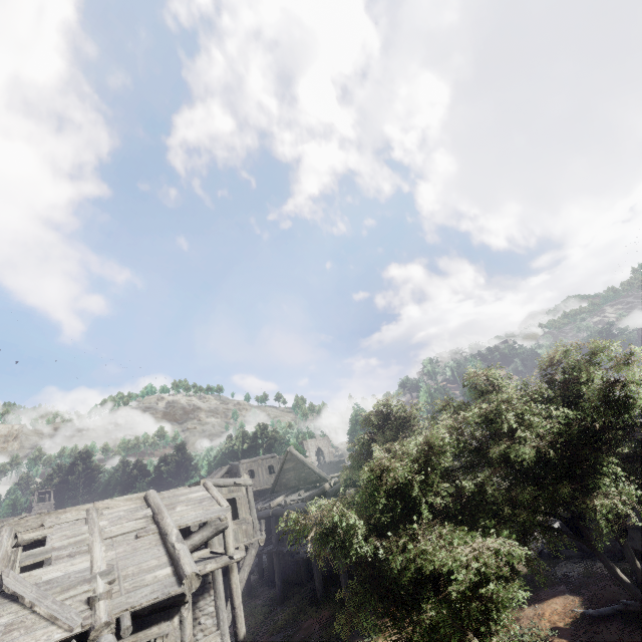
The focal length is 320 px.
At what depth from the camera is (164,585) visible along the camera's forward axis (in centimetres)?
927

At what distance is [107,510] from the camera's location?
12906 mm

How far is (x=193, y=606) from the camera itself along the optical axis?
13195 millimetres

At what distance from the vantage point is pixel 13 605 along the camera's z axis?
8.36 metres

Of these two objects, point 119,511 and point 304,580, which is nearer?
point 119,511

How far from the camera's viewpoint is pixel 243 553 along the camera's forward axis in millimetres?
12664

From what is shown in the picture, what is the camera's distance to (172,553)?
1041 centimetres

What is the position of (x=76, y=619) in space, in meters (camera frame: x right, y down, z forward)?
(-6.09, 7.44, 8.00)

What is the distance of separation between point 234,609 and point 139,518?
4.98 m

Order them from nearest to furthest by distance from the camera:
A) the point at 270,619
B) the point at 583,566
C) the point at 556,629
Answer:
the point at 556,629, the point at 583,566, the point at 270,619

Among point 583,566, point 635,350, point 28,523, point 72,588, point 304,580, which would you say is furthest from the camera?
point 304,580

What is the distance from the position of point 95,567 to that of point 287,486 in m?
18.1

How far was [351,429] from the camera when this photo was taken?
5125cm

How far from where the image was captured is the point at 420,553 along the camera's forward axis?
23.1 feet

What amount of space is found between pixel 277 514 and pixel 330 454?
123ft

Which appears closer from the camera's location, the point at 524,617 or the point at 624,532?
the point at 624,532

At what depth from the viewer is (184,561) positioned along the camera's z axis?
9.89 meters

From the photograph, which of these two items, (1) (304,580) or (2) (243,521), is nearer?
(2) (243,521)

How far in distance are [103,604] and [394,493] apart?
26.9 feet

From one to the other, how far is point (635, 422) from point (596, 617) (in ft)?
22.5

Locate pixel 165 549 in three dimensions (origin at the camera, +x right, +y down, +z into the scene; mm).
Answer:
(-5262, 7698, 10828)

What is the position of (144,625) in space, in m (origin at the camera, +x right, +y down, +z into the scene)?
(-4.91, 8.48, 8.95)

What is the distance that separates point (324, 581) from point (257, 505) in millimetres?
8158
